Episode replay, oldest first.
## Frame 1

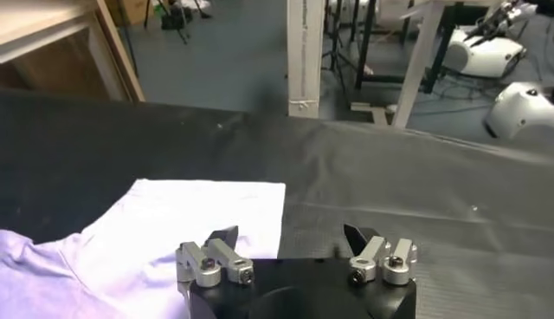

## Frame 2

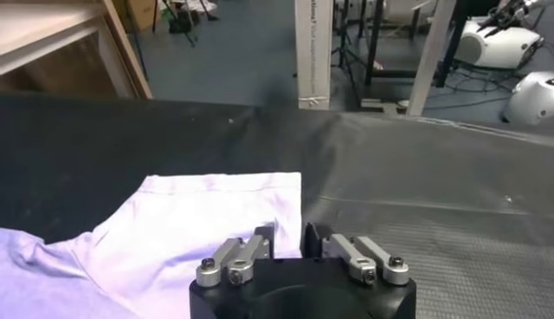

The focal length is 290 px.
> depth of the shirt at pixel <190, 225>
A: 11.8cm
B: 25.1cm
B
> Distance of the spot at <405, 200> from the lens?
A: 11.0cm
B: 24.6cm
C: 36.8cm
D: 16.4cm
B
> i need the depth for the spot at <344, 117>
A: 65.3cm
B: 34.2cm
B
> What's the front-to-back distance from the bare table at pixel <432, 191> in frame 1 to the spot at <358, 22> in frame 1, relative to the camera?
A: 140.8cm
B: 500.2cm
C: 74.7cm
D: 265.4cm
D
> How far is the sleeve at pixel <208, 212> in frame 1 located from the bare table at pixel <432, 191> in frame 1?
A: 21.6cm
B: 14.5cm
A
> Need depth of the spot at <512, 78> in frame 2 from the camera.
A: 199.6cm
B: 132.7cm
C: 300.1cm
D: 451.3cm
A
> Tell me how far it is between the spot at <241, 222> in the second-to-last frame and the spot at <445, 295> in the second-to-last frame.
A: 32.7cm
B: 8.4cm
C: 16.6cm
C
